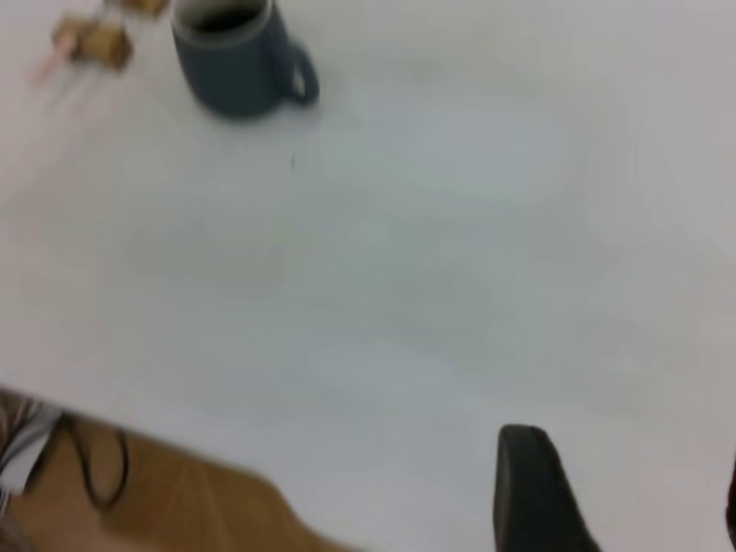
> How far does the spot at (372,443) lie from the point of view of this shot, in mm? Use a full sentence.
The spot at (372,443) lies at roughly 479 mm from the camera.
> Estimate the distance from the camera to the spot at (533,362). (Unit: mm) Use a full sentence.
Along the camera's viewing axis, the spot at (533,362) is 502 mm out.
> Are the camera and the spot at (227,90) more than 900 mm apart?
No.
